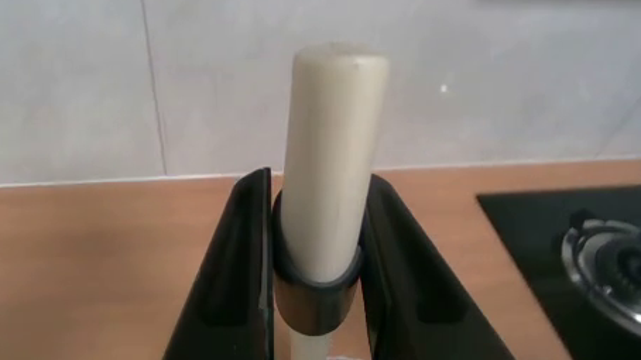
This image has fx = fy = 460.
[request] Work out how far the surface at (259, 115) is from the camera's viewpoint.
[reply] approx. 26.7 inches
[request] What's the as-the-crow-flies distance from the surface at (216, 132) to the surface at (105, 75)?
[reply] approx. 6.8 inches
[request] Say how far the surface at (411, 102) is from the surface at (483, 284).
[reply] approx. 11.1 inches
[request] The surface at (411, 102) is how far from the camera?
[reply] approx. 28.0 inches
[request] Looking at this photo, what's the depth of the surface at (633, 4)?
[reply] approx. 26.4 inches
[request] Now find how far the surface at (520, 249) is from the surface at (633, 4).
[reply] approx. 14.2 inches
